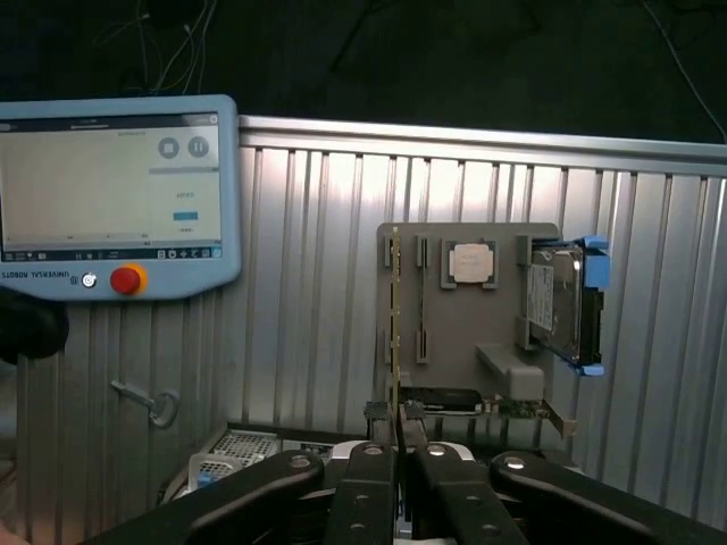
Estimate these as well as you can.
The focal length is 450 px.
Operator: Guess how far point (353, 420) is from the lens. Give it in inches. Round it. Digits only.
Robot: 21
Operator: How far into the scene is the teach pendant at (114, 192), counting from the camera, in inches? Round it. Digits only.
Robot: 20
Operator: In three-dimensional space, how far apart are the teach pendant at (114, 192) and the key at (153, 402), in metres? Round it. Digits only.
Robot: 0.26
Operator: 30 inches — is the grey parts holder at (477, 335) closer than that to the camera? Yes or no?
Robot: Yes.
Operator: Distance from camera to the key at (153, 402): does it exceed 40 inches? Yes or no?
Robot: No.
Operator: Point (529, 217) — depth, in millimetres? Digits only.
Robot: 523
